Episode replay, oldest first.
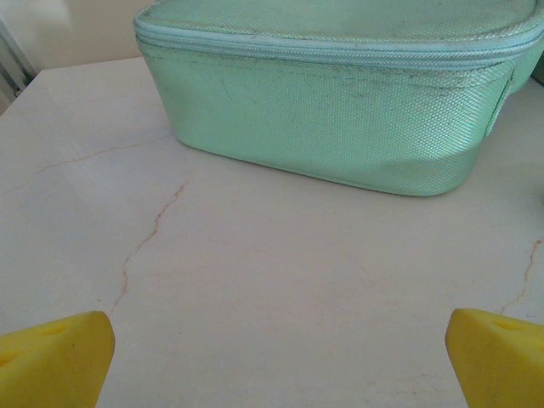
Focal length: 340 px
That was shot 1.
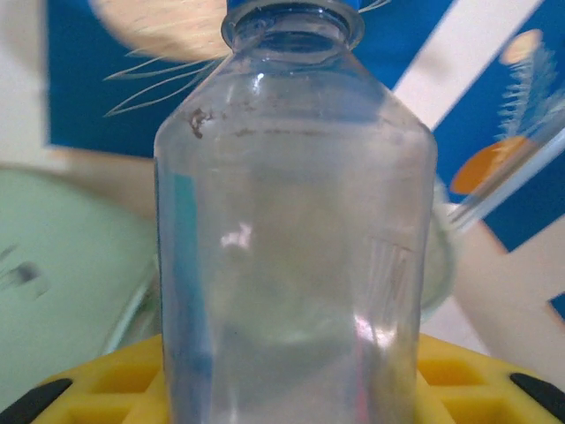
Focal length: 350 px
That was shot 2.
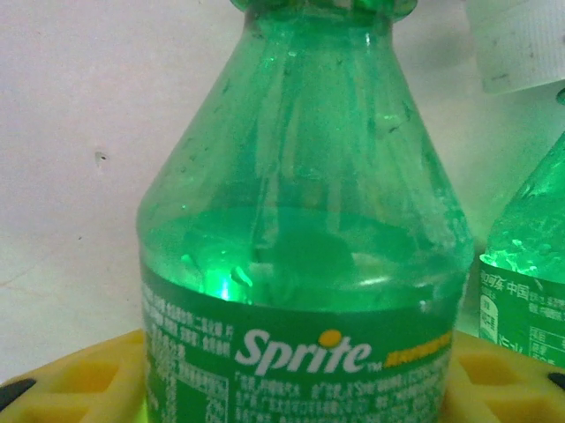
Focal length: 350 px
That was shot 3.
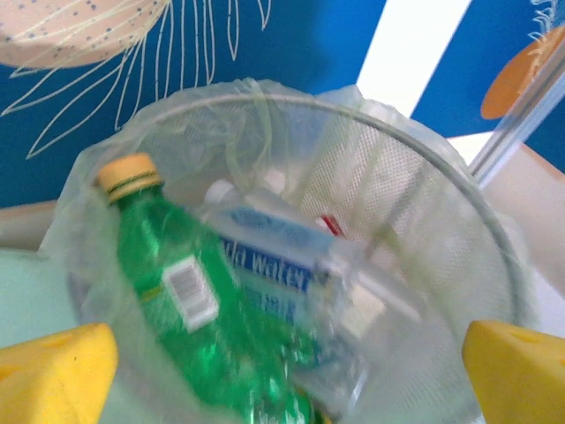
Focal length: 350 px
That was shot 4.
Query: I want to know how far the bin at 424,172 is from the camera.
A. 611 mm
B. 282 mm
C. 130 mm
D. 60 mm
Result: B. 282 mm
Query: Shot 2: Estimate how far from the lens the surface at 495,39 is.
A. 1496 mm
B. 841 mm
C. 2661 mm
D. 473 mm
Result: D. 473 mm
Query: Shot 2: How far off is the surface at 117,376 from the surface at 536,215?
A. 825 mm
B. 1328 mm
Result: A. 825 mm
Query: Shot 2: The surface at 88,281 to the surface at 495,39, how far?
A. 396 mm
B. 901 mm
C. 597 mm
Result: C. 597 mm
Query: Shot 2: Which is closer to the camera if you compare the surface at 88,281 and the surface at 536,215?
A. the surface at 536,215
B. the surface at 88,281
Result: B. the surface at 88,281
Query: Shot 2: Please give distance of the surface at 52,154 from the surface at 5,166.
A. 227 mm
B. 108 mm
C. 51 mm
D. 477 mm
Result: C. 51 mm
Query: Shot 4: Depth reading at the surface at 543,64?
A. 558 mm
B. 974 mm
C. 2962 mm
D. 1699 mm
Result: A. 558 mm
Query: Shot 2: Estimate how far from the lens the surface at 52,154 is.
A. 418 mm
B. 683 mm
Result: A. 418 mm
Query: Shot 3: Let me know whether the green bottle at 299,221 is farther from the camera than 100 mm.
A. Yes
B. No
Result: B. No
